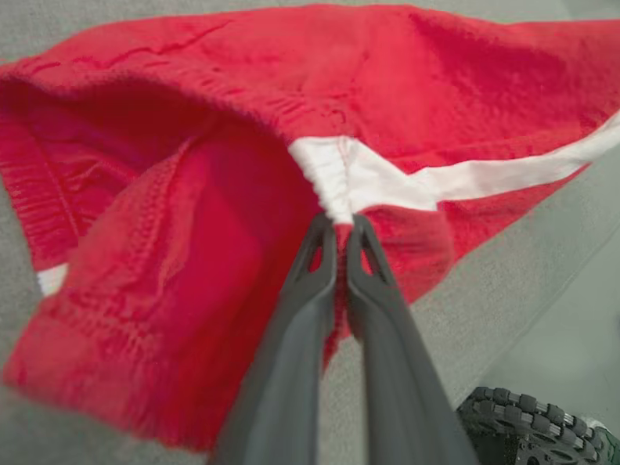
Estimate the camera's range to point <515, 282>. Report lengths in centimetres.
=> About 29.0 cm
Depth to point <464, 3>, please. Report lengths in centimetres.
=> About 34.2 cm
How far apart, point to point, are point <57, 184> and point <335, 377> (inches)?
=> About 5.9 in
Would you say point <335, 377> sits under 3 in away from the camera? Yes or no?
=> No
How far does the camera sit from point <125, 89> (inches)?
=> About 5.3 in
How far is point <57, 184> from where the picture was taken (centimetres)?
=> About 15.1 cm
